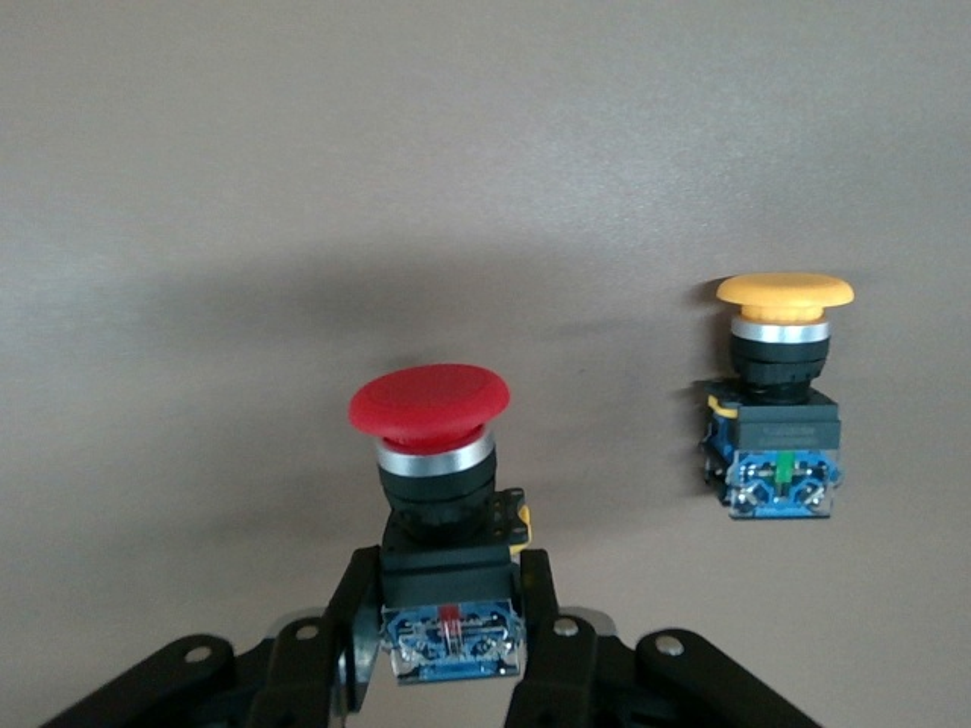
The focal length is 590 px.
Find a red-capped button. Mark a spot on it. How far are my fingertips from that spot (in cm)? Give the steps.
Where the fingertips would meet: pixel (450, 580), depth: about 16.4 cm
Red-capped button: pixel (433, 408), depth: about 13.3 cm
Ahead = object depth - fingertip depth = 13.3 - 16.4 = -3.1 cm
Right of the fingertips: about -0.2 cm
Down from the fingertips: about -5.0 cm
Total distance = sqrt(ahead^2 + right^2 + down^2) = sqrt((-3.1)^2 + (-0.2)^2 + (-5.0)^2) = 5.9 cm
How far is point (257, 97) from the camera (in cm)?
19.3
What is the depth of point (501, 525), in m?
0.15
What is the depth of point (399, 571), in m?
0.14
